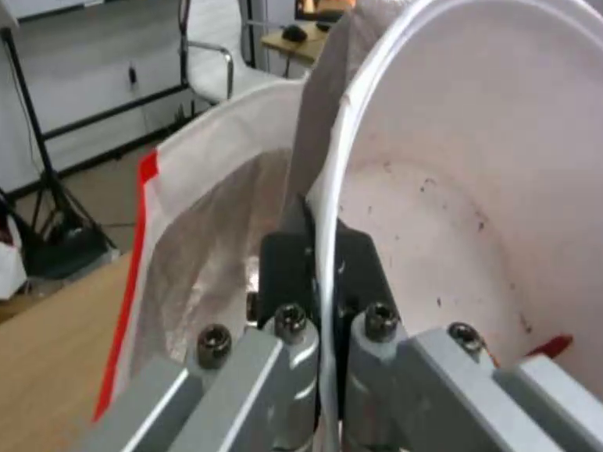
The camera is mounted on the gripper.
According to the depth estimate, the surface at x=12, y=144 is 219.0 centimeters from the camera.
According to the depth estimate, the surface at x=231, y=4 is 239.9 centimeters from the camera.
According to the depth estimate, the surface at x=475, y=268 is 22.8 centimeters from the camera.
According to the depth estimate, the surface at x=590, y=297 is 21.8 centimeters from the camera.
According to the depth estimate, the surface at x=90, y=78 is 241.8 centimeters from the camera.
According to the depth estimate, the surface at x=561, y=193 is 21.9 centimeters from the camera.
